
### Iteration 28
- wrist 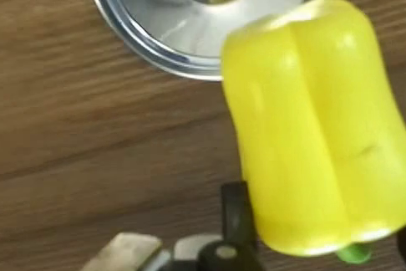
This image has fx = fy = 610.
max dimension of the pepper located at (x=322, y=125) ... 61 millimeters

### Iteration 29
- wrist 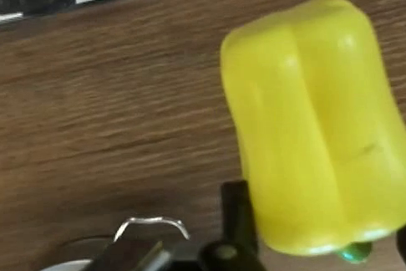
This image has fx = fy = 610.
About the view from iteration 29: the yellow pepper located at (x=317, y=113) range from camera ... 148 millimeters
